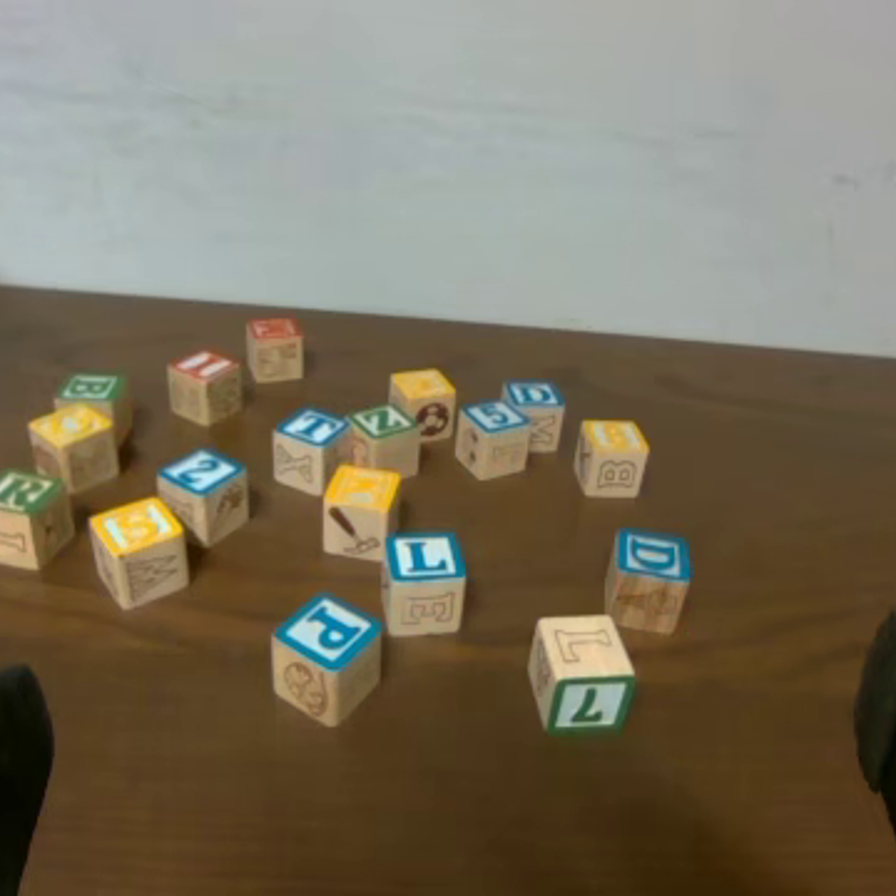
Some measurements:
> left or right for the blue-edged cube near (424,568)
left
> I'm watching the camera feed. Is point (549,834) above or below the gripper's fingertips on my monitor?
below
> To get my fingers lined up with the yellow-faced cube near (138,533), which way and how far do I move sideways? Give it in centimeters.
12.8 left
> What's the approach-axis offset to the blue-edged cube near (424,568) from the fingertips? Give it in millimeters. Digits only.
201
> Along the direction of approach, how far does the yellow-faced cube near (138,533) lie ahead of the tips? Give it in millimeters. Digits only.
212
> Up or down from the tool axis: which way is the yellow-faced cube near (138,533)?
down
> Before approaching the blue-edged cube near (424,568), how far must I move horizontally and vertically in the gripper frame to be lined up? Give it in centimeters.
1.1 left / 10.8 down
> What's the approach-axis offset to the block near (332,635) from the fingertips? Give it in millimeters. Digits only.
160
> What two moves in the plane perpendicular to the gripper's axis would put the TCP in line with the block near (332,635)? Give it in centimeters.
4.2 left / 10.9 down
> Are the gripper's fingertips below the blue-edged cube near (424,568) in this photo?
yes
